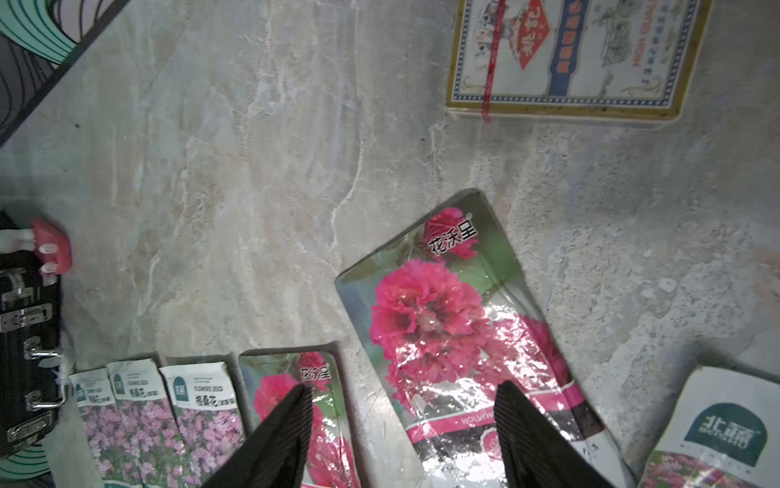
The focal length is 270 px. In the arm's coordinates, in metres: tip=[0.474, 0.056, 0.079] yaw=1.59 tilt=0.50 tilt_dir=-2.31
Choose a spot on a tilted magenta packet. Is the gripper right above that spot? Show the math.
Tilted magenta packet: at (455, 338)
Spot straight below the gripper: (443, 316)
Error right in the image ≈ 0.007 m
Error up in the image ≈ -0.012 m
Image right, in the arm's axes = (cos(yaw), sin(yaw)) = (cos(1.59), sin(1.59)) = (-0.019, 1.000)
Image up, in the arm's axes = (-sin(yaw), cos(yaw)) = (-1.000, -0.019)
Move = error right × image right + error up × image up = 0.007 × (-0.019, 1.000) + (-0.012) × (-1.000, -0.019) = (0.012, 0.007) m
Target = tip + move = (0.474, 0.056) + (0.012, 0.007) = (0.486, 0.063) m
Distance to move = √(0.012² + 0.007²) = 0.014 m
Lined up (within 0.02 m)? 0.014 < 0.02, so yes
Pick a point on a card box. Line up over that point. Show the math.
Card box: at (569, 54)
Spot straight below the gripper: (443, 316)
Error right in the image ≈ 0.052 m
Error up in the image ≈ 0.121 m
Image right, in the arm's axes = (cos(yaw), sin(yaw)) = (cos(1.59), sin(1.59)) = (-0.019, 1.000)
Image up, in the arm's axes = (-sin(yaw), cos(yaw)) = (-1.000, -0.019)
Move = error right × image right + error up × image up = 0.052 × (-0.019, 1.000) + 0.121 × (-1.000, -0.019) = (-0.122, 0.050) m
Target = tip + move = (0.474, 0.056) + (-0.122, 0.050) = (0.352, 0.106) m
Distance to move = √((-0.122)² + 0.050²) = 0.132 m
Lined up before moving (within 0.02 m)? 0.132 ≥ 0.02, so no
